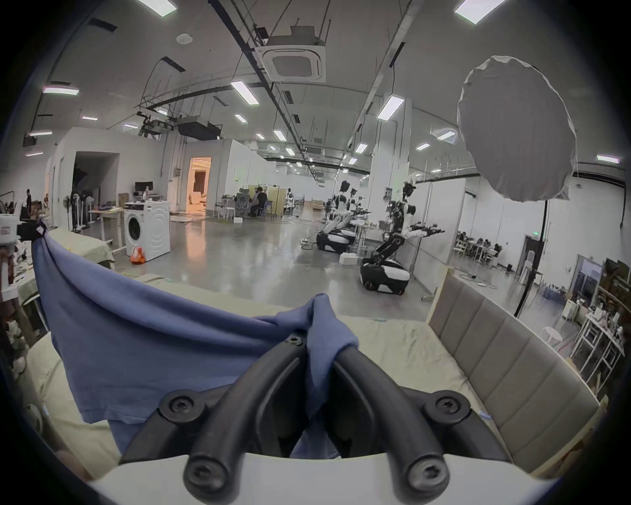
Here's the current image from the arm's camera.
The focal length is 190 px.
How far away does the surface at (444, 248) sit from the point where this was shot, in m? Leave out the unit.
2.32
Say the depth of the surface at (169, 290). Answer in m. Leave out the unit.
0.91
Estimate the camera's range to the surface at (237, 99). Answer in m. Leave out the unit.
5.48
